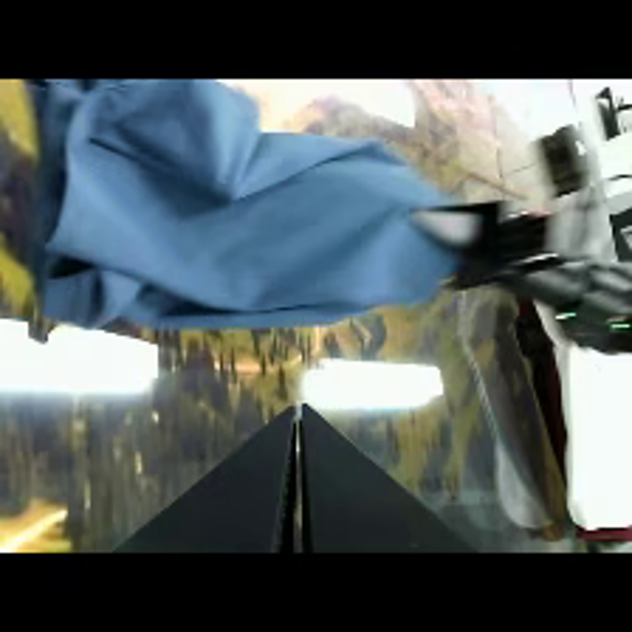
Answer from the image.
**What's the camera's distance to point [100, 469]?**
Along the camera's viewing axis, point [100, 469] is 45.1 centimetres out.

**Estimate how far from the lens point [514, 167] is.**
Point [514, 167] is at a depth of 99.4 centimetres.

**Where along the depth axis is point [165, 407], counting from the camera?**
The estimated depth of point [165, 407] from the camera is 49.5 centimetres.

